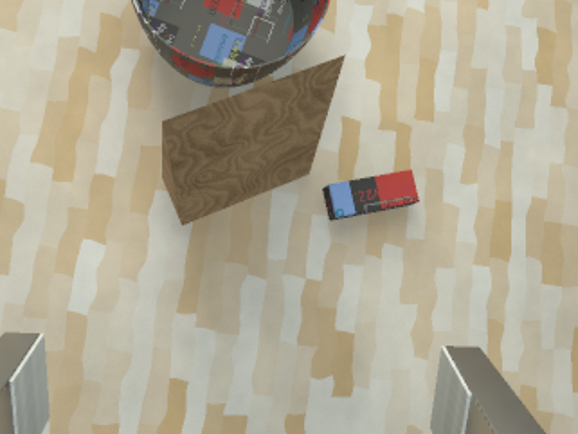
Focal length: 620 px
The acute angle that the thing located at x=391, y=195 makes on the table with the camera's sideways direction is 12 degrees.
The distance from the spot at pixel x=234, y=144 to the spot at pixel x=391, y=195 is 13.3 centimetres.
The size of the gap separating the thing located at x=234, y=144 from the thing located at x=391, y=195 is 1.3 centimetres.
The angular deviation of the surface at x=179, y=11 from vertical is 90 degrees.
